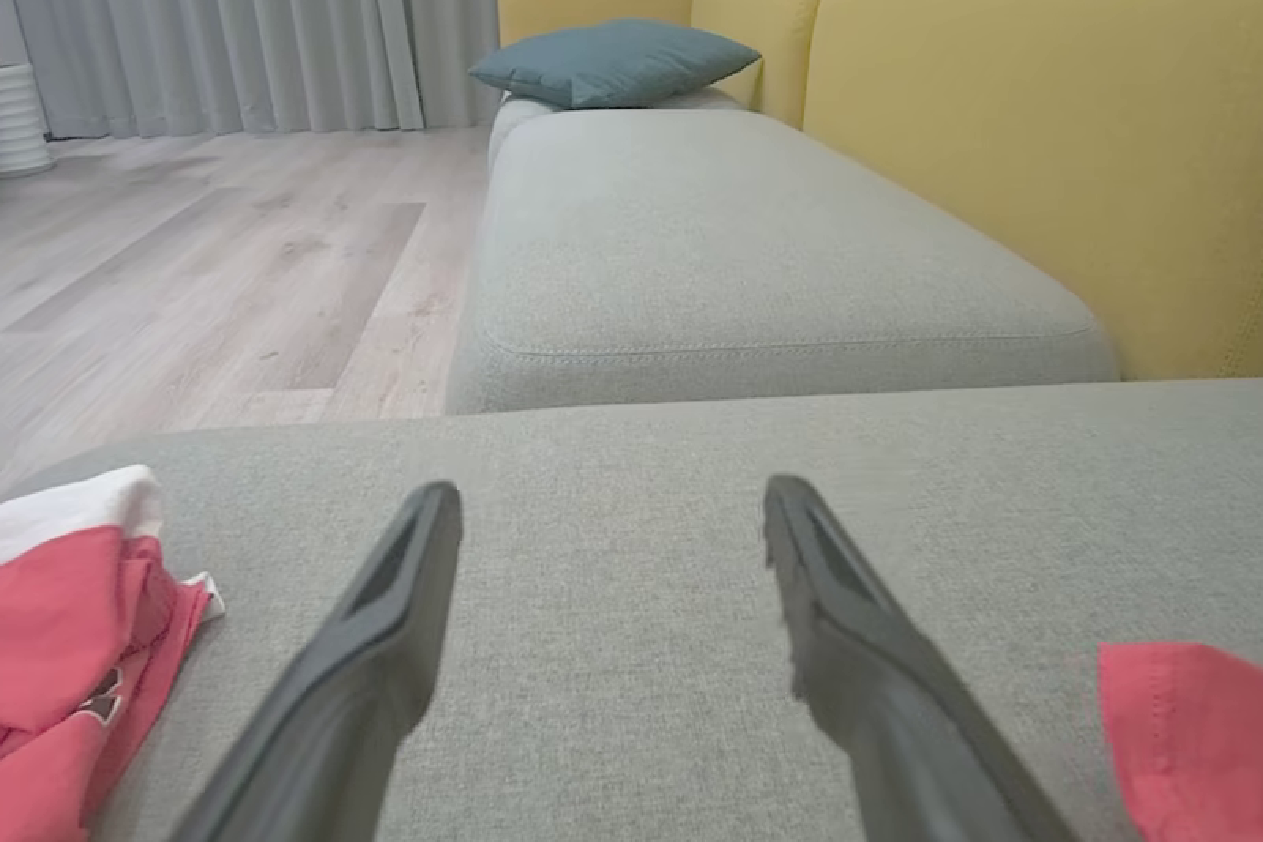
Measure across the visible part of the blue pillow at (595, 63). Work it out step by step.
True span ≈ 65.6 cm
Edges: (472, 69), (758, 57)
Span in pixels = √((758 − 472)² + (69 − 57)²) = 286 px
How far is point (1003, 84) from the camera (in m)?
0.858
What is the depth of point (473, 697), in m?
0.250
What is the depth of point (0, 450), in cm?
111.2
